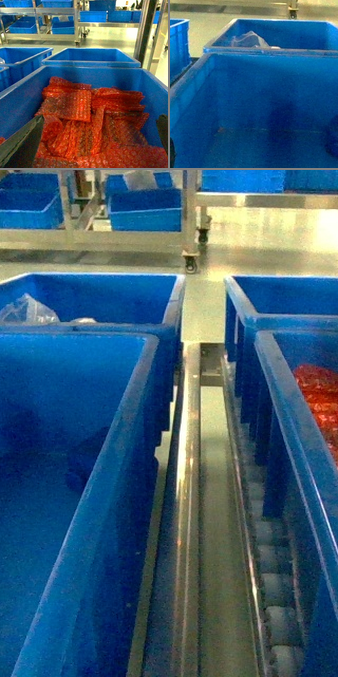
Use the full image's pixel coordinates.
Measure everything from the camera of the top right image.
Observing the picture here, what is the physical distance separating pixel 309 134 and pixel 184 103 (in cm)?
27.9

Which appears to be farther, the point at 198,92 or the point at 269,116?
the point at 269,116

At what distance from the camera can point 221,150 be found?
18.51 inches

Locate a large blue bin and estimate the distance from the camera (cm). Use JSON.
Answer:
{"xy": [196, 101], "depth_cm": 38.0}

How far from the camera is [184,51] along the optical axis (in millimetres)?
921

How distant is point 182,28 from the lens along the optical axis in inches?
35.87

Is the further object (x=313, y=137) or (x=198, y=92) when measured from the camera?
(x=313, y=137)

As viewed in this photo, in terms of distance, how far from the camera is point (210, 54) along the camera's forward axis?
0.479 m

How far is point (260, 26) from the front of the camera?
946mm

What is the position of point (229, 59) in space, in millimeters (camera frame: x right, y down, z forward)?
(-46, -45, 489)

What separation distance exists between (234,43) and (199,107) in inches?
15.23

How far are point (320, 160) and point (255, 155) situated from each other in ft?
0.368

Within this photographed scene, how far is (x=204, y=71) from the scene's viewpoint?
0.429 meters

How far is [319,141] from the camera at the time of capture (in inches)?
19.27

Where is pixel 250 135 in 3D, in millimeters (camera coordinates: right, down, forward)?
(-7, 101, 510)

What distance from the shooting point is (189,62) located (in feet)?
3.215

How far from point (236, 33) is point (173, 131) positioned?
2.026 ft
